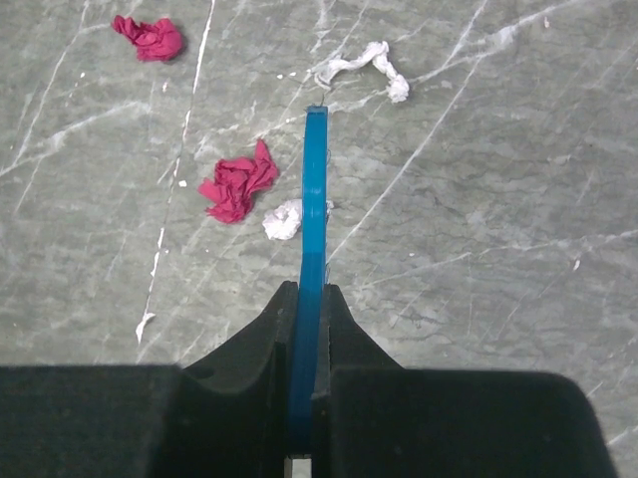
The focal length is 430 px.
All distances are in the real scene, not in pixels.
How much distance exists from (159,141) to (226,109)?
0.215 ft

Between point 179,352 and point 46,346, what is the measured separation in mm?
133

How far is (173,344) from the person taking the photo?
393mm

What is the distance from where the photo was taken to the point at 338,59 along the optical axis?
0.337m

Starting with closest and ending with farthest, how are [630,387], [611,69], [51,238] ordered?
[611,69]
[630,387]
[51,238]

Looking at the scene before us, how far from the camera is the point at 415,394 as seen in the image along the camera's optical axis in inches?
1.28

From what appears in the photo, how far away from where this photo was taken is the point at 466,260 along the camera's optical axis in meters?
0.348

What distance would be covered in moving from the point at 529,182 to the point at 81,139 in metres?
0.379

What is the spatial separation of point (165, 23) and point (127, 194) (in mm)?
146

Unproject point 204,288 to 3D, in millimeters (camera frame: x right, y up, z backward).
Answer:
(-100, -43, -382)

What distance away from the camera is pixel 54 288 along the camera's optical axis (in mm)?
403

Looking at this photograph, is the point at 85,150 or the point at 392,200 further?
the point at 85,150

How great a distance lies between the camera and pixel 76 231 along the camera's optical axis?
0.393m

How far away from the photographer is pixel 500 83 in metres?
0.328

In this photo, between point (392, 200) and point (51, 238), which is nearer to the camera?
point (392, 200)

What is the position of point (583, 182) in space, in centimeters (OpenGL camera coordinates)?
(20.5, 4.4, -32.8)

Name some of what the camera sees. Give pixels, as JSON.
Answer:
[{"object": "blue hand brush", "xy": [315, 190]}]

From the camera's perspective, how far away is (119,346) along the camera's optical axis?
15.78 inches
